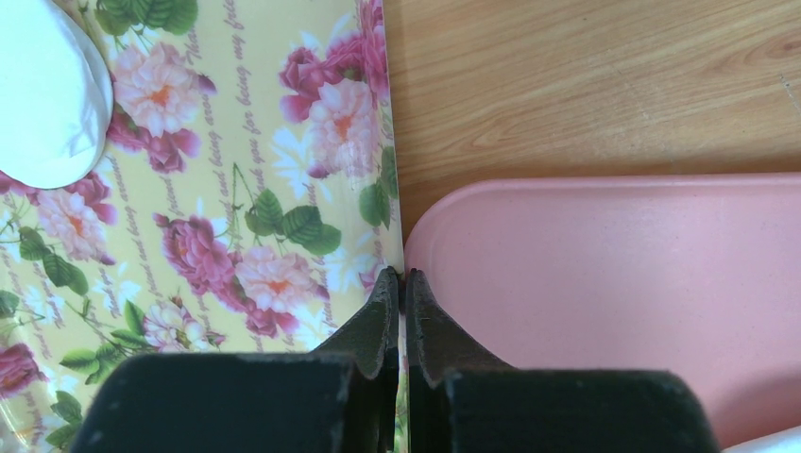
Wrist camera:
> Do we move right or left to line up with the floral sheet at x=236, y=236? Reply in plain English.
Confirmed: left.
> Point to a pink tray.
x=614, y=263
